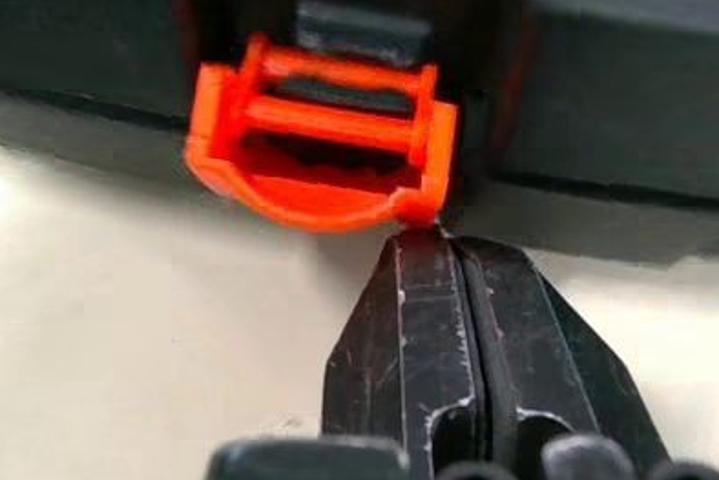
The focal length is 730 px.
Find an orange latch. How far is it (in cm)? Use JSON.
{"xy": [269, 139], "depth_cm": 7.6}
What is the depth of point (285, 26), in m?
0.073
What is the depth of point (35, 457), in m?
0.105
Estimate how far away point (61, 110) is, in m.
0.083
